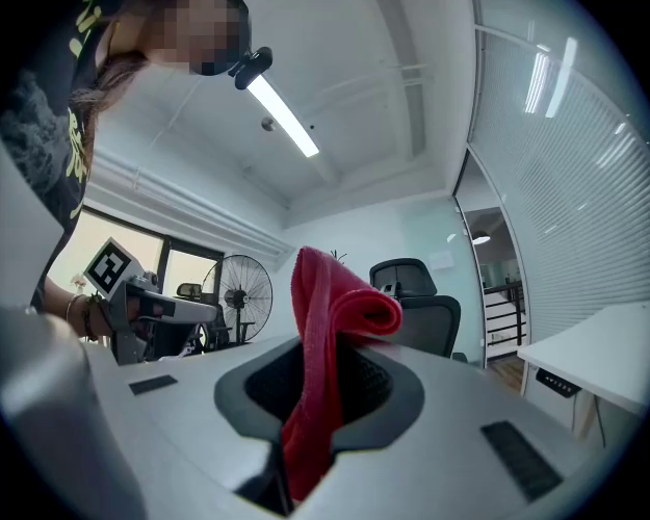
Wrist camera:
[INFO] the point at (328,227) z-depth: 272.7 centimeters
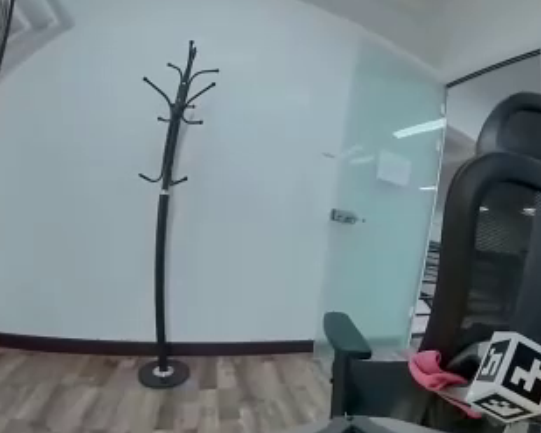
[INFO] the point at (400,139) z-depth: 181.6 centimeters
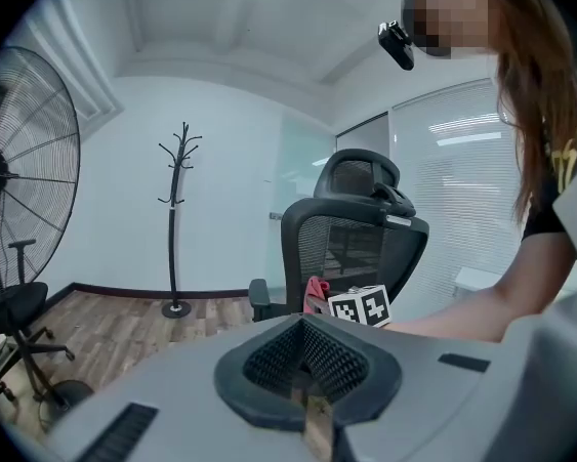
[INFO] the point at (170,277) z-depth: 122.5 centimeters
